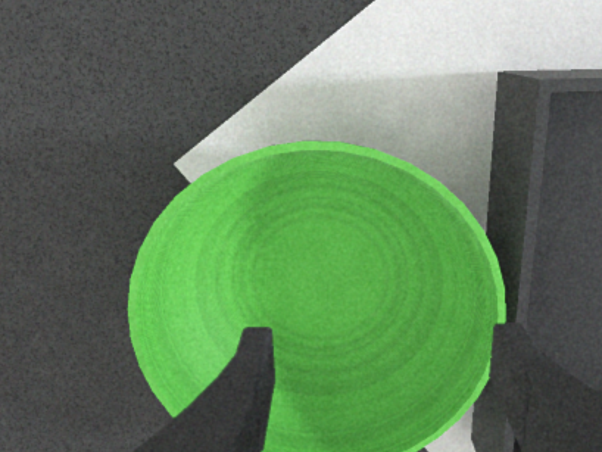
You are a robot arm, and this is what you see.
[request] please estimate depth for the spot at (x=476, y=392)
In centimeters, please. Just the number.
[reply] 21.6
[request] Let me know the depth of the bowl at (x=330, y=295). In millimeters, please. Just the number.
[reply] 254
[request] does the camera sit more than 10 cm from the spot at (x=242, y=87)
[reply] yes
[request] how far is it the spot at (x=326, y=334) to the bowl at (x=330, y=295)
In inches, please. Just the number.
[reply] 0.9
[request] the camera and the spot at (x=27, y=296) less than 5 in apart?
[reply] no
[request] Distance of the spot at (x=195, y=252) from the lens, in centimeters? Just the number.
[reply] 23.4
